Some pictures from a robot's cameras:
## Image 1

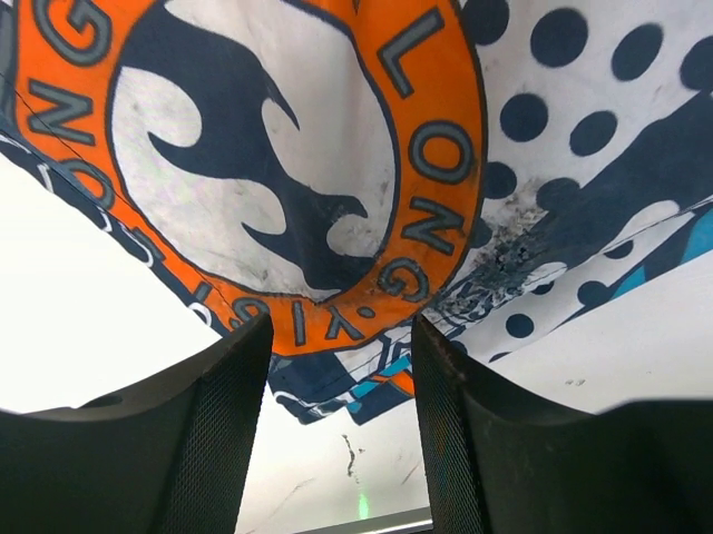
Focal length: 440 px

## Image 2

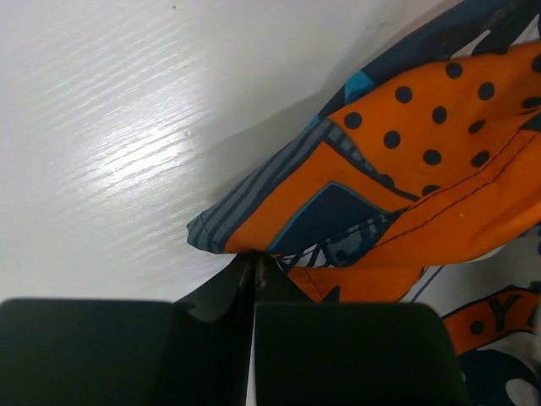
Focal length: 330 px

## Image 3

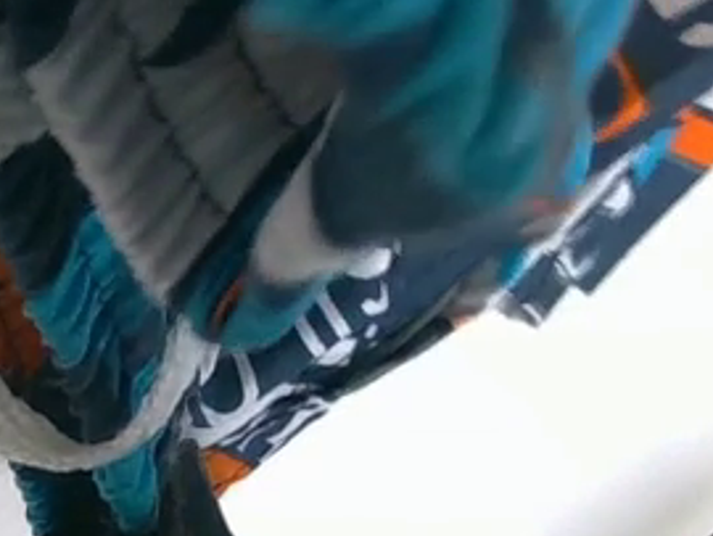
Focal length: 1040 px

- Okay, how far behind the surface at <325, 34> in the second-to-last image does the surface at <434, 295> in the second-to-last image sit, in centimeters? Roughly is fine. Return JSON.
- {"answer_cm": 4}
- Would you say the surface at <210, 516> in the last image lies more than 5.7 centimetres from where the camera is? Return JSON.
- {"answer": true}
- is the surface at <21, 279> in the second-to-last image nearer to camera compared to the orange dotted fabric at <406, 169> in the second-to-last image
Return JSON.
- {"answer": false}
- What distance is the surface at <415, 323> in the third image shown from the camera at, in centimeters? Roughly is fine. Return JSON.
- {"answer_cm": 15}
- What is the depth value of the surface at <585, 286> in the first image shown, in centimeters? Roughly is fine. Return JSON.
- {"answer_cm": 17}
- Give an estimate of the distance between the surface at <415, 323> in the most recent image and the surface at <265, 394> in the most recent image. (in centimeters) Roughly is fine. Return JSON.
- {"answer_cm": 2}
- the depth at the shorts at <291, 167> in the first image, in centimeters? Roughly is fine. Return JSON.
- {"answer_cm": 13}
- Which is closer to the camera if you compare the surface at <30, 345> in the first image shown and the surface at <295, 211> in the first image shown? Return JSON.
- {"answer": "surface at <295, 211> in the first image shown"}
